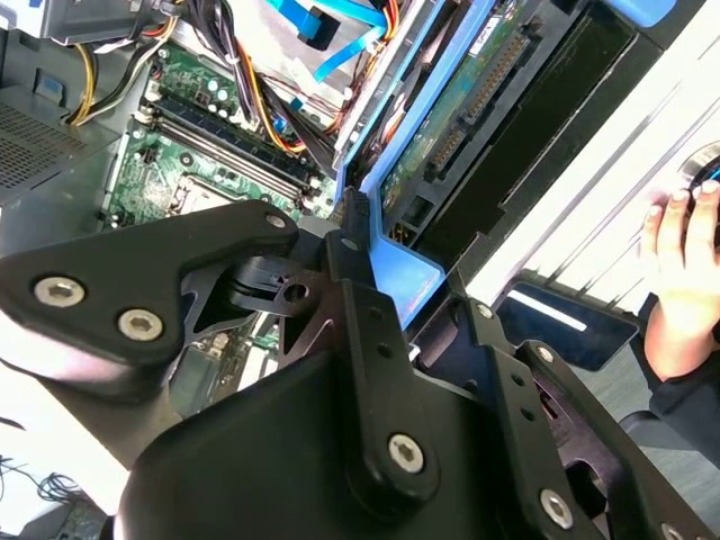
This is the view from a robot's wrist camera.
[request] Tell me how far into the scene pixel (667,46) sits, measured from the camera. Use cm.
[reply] 19.2 cm
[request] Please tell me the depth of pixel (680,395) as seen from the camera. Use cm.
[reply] 59.5 cm
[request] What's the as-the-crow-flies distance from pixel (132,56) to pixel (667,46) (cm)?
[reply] 35.0 cm
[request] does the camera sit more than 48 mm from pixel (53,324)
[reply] yes
